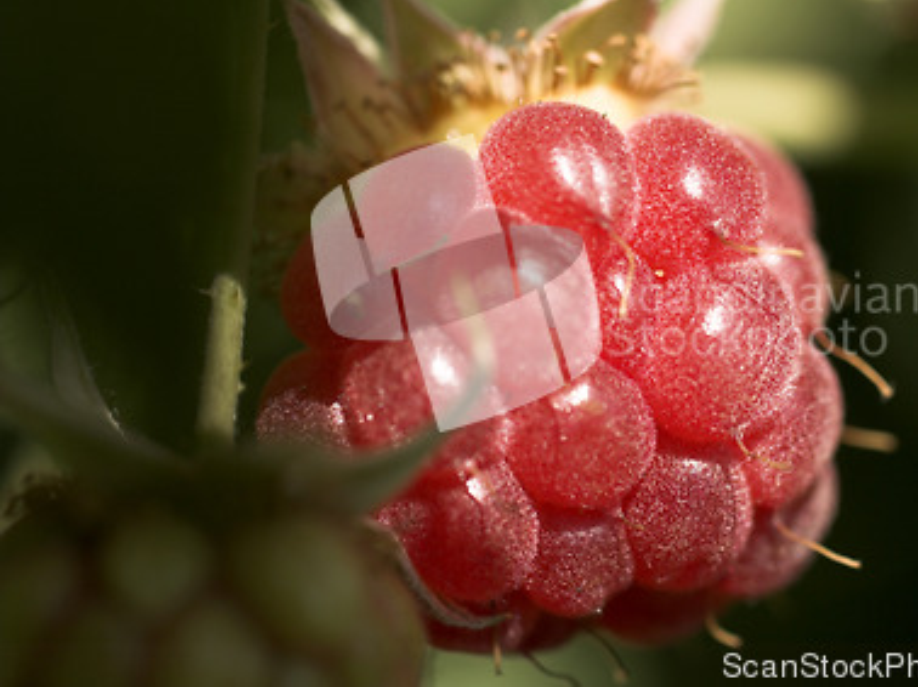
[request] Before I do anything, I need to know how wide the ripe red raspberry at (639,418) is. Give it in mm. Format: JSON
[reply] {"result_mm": 18}
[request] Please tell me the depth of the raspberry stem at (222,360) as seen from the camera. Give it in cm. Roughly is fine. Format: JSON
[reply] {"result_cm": 7}
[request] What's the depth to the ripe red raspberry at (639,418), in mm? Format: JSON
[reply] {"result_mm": 71}
